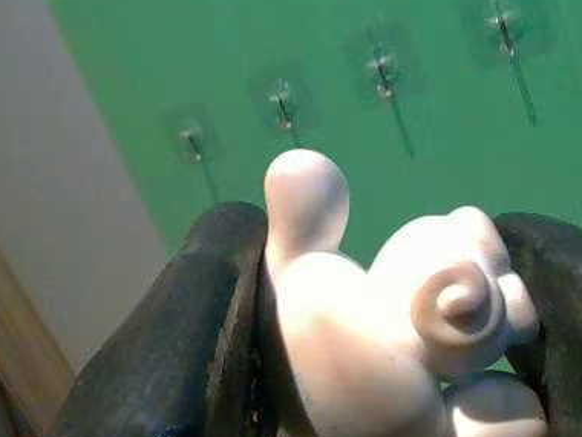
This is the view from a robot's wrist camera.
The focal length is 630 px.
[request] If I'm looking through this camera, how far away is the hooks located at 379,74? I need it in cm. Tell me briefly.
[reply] The camera is separated from the hooks located at 379,74 by 42 centimeters.
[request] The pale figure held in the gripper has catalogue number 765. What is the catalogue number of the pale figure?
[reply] The pale figure's catalogue number is 765.
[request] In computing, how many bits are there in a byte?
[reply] Eight bits
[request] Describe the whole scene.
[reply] Two dark gripper fingers hold a smooth, pale figure with rounded parts and a spiral-like shape on one side. Behind it is a green surface with a row of small hooks on clear backings. A greyish surface and a strip of brown are visible along the left side.
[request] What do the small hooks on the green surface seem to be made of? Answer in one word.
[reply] Metal
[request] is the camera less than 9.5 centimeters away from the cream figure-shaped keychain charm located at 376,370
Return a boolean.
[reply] True
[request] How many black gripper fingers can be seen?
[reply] Two fingers
